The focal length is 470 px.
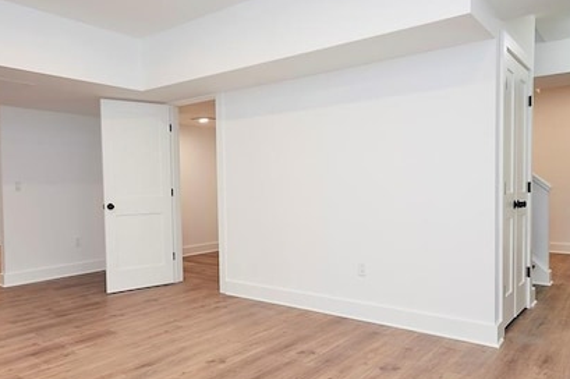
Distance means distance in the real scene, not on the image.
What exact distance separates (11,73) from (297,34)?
2371 mm

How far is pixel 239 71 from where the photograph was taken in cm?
398

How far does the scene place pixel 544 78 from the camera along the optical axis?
5.70 m

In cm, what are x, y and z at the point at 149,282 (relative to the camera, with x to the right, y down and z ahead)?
(-152, 104, 512)

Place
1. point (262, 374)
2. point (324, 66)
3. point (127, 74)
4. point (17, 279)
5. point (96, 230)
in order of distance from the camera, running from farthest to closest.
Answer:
point (96, 230), point (17, 279), point (127, 74), point (324, 66), point (262, 374)

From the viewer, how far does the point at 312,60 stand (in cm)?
367

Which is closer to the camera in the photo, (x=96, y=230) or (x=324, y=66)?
(x=324, y=66)

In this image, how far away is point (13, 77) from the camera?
3969 mm

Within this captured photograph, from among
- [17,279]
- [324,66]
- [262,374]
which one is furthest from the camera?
[17,279]

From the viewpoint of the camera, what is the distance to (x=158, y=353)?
301 cm

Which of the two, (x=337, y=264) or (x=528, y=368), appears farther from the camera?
(x=337, y=264)

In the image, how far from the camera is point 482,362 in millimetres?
2867

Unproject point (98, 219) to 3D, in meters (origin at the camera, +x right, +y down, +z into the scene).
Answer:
(-2.61, 0.42, 6.40)

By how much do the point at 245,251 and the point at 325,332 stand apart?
4.80ft

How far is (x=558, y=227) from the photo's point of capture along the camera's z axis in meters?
7.36

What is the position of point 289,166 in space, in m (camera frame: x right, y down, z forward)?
(0.03, -0.20, 4.34)

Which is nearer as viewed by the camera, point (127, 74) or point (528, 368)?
point (528, 368)

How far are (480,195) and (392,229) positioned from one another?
2.29ft

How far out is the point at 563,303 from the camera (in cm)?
435

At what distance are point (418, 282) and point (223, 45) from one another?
2.47m

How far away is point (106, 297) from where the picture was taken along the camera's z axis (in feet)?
15.3

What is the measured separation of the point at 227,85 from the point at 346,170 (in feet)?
4.77

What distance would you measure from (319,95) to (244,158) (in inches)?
40.5
